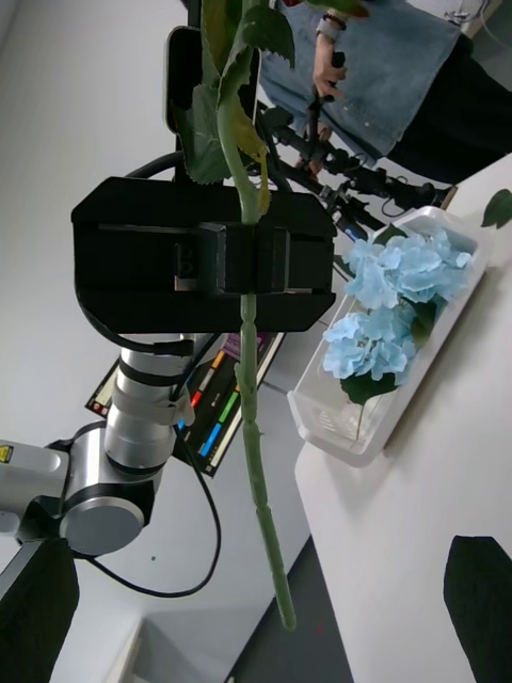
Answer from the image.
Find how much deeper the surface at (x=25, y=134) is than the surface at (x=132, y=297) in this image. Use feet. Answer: 7.4
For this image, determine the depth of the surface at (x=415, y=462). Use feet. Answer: 1.7
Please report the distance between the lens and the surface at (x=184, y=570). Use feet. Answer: 8.6
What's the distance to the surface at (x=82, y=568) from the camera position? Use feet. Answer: 8.5
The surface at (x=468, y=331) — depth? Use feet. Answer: 1.8
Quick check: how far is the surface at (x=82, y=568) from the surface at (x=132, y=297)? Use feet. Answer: 9.7
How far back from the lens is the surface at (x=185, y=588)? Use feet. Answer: 8.6
